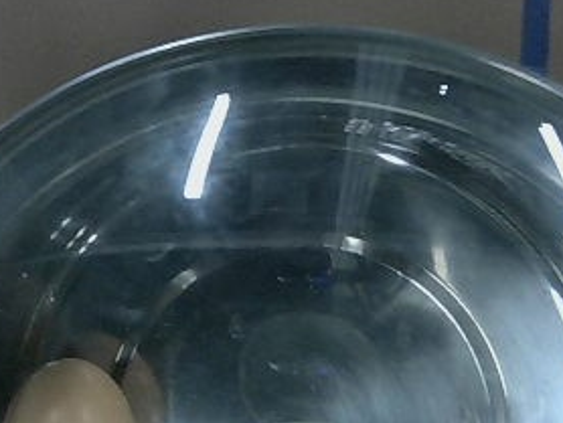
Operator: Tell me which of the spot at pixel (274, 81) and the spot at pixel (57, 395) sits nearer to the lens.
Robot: spot at pixel (274, 81)
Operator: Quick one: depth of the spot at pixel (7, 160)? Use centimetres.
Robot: 22.5
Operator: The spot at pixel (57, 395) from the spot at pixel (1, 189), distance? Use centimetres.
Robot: 8.2
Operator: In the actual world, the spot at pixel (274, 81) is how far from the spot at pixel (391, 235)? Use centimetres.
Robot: 9.6
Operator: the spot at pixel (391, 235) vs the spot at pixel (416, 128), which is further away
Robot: spot at pixel (391, 235)
